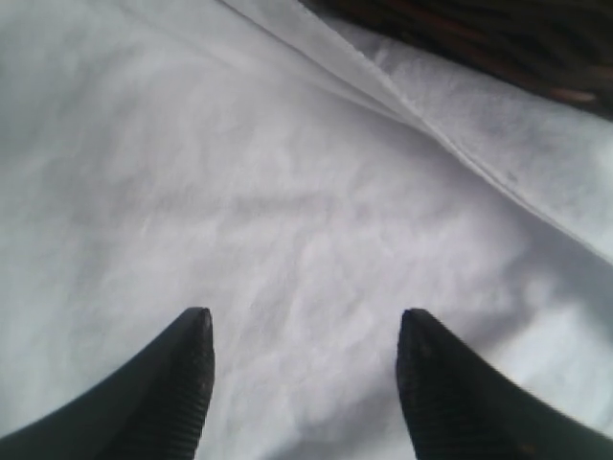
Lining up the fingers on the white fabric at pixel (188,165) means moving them 4 cm left and 2 cm up.
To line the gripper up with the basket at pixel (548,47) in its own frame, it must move 7 cm up.
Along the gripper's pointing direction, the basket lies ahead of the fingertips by 4 cm.
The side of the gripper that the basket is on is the right.
